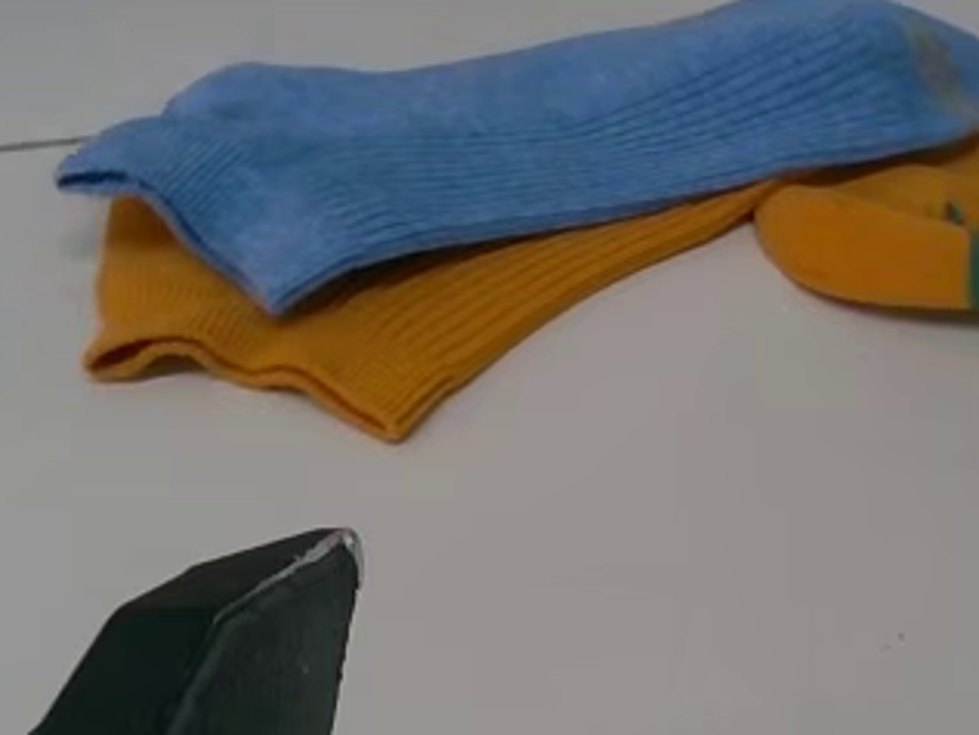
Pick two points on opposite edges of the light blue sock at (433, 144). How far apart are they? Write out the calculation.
Physical size ≈ 18.3 cm
Opposite edges: (163, 213), (926, 19)
Apparent size = √((926 - 163)² + (213 - 19)²) = 787 px
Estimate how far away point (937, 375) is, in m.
0.245
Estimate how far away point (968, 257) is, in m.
0.250
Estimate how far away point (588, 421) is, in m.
0.231
